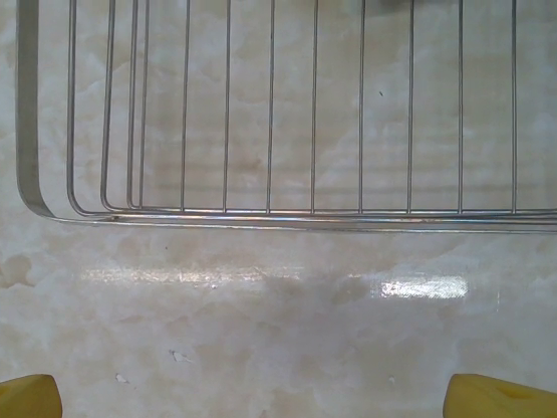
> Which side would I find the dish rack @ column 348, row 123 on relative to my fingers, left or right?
right
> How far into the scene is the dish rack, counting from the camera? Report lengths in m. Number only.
0.279
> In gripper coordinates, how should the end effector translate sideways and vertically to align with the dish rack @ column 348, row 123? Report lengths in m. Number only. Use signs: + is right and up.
(0.070, 0.029)
